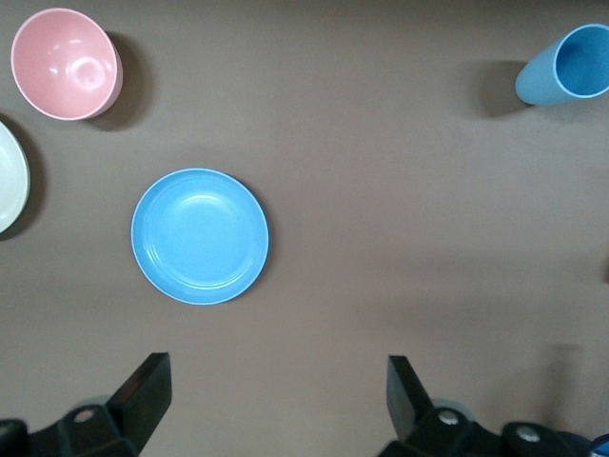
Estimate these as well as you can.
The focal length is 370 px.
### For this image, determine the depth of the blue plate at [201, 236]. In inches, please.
21.4in

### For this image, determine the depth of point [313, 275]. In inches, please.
21.9in

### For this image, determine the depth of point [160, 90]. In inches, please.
20.5in

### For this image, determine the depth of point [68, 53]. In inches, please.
19.7in

